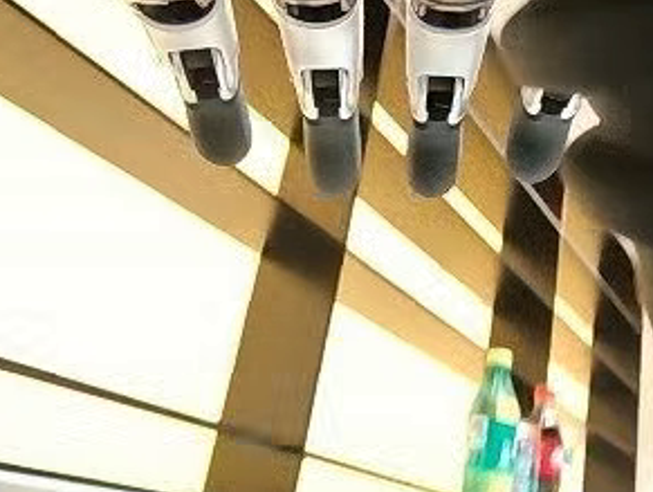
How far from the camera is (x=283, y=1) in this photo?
0.149 meters

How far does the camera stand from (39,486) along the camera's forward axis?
360mm

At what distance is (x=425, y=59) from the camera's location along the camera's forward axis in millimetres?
172

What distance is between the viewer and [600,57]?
0.198ft

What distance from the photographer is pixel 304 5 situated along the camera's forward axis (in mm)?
148

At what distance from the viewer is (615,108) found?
0.063 metres
